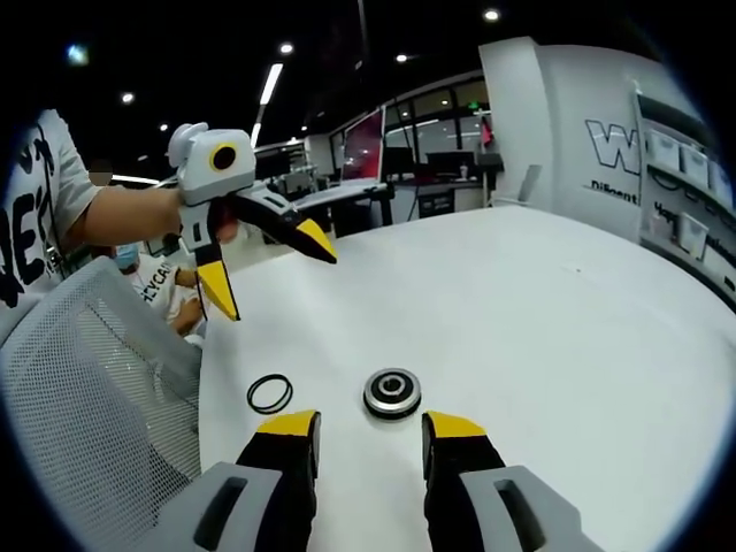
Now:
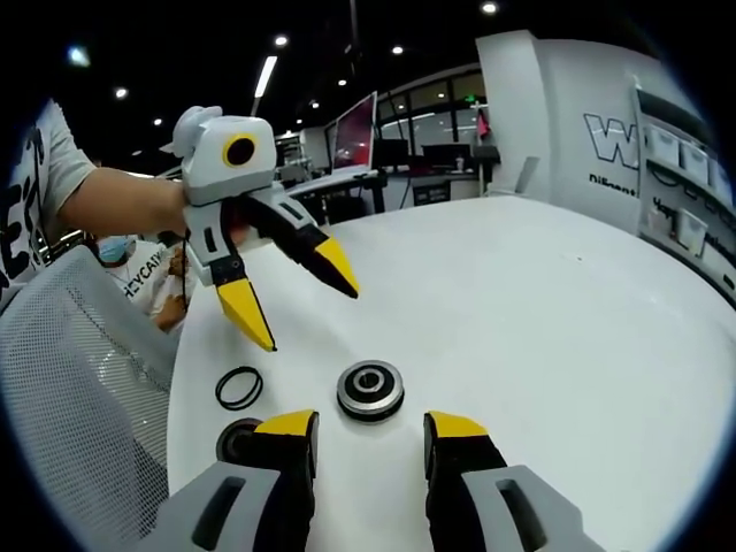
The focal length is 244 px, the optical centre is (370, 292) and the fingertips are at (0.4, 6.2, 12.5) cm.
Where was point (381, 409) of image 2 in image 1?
[401, 410]
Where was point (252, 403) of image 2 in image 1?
[283, 407]
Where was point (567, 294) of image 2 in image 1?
[565, 305]
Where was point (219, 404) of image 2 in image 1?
[250, 408]
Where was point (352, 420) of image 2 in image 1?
[376, 419]
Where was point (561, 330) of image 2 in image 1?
[558, 339]
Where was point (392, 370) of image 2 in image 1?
[411, 377]
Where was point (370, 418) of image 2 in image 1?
[392, 416]
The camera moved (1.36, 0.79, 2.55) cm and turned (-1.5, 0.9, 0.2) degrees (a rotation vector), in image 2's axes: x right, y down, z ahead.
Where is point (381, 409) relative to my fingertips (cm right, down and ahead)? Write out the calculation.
Match in image 1: (401, 410)
Lens distortion: too large to triangulate
Depth by eye: about 13.0 cm
Right of the camera: about 0.6 cm
Down from the camera: about 6.8 cm
Offset = (right, down, depth) - fingertips = (0.6, 6.8, 13.0) - (0.4, 6.2, 12.5) = (0.2, 0.6, 0.5) cm
Would the fingertips close on that exact spot? yes
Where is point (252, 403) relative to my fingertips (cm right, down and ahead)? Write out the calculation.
Match in image 1: (283, 407)
Lens distortion: too large to triangulate
Depth by eye: about 15.3 cm
Right of the camera: about -8.8 cm
Down from the camera: about 8.3 cm
Offset = (right, down, depth) - fingertips = (-8.8, 8.3, 15.3) - (0.4, 6.2, 12.5) = (-9.2, 2.1, 2.8) cm
Would the fingertips close on that exact spot? no
